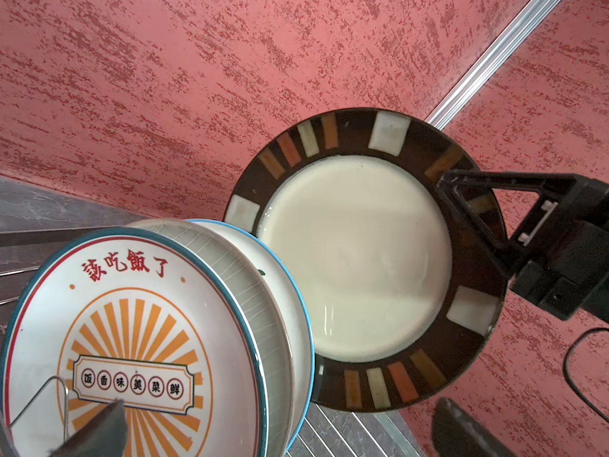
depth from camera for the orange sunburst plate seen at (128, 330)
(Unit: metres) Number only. 0.199
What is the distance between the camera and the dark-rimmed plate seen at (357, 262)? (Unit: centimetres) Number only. 27.1
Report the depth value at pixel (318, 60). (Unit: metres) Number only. 0.518
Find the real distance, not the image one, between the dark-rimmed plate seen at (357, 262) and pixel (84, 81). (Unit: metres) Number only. 0.386
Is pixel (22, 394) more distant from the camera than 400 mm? no
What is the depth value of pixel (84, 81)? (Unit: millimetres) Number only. 367
